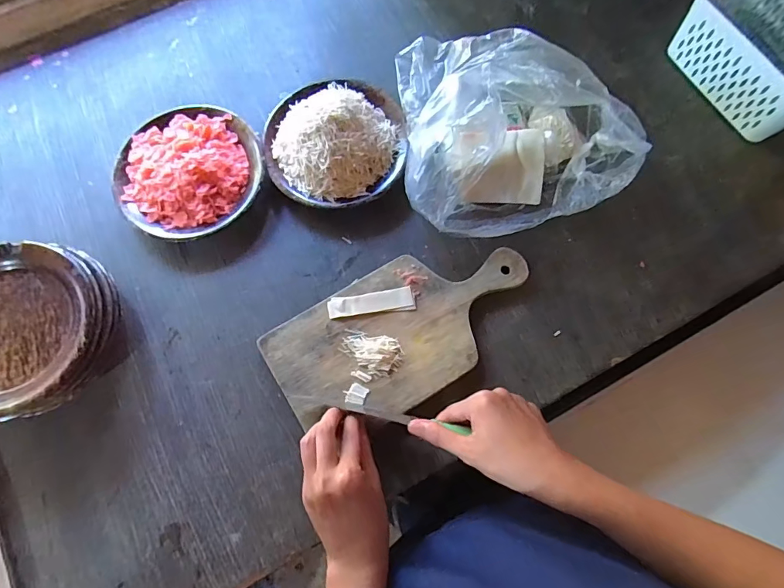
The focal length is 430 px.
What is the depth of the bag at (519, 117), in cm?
51.8
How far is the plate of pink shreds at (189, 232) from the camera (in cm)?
55.1
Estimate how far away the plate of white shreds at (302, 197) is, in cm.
54.8
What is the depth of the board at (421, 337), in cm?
50.6
